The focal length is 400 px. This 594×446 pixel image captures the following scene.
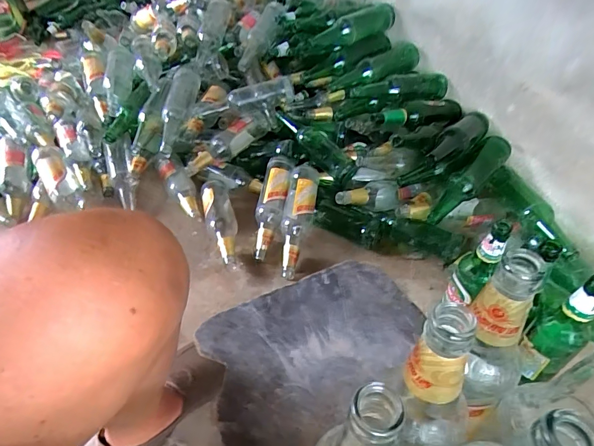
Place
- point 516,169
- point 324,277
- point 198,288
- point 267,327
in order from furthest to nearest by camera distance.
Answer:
point 516,169, point 198,288, point 324,277, point 267,327

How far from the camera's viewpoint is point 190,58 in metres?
1.162

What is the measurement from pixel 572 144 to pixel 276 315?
70.3 centimetres

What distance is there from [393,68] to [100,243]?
98.2 centimetres

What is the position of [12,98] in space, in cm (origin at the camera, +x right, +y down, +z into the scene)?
(-85.8, -37.4, 119.5)

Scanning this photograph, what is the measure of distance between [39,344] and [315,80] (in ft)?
3.157

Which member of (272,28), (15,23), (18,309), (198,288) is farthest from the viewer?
(15,23)

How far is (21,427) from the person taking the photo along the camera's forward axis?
0.233m

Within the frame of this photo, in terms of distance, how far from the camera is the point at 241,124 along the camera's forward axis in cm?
104.4

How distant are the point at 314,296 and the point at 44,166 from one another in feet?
2.709

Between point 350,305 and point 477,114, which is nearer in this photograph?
point 350,305

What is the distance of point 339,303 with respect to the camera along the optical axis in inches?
21.60

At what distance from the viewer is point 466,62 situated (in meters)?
0.921

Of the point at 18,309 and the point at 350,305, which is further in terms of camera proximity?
the point at 350,305

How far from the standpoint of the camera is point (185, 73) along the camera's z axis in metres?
1.088

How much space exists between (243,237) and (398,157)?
41.1 centimetres

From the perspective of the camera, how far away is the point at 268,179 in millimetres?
914

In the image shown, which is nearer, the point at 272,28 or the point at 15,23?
the point at 272,28

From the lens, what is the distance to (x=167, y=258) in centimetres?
26.0

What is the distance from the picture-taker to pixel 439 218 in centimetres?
82.9

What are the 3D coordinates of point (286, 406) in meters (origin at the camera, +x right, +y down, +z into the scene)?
(-0.012, 0.207, 0.446)

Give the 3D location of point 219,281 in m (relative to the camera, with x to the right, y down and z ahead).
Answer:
(-0.165, 0.125, 0.841)

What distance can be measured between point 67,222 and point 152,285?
0.064m
